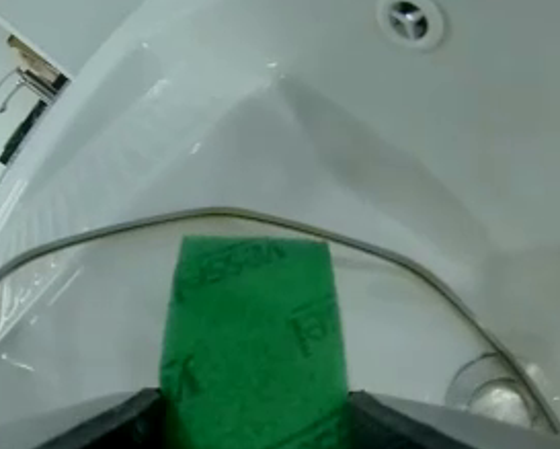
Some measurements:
Query: How far would I have to move to get from point <255, 78> to point <241, 173> in a straight line? I need it in cm. Just the number.
Result: 6.7
Query: Please report the distance between the lens and point <206, 265>. I need it in cm. Just the number.
Result: 10.7
Query: what's the real distance point <202, 87> to point <23, 251>
I need it in cm. Just the number.
Result: 21.0
Query: Is point <255, 78> less than 40 cm from the camera? Yes or no?
Result: Yes.
Query: Which has the larger depth value, point <29, 33> or point <23, 251>?
Result: point <29, 33>
Query: How far is point <206, 265> located from point <374, 318>? I need it in cm. Just the number.
Result: 11.0
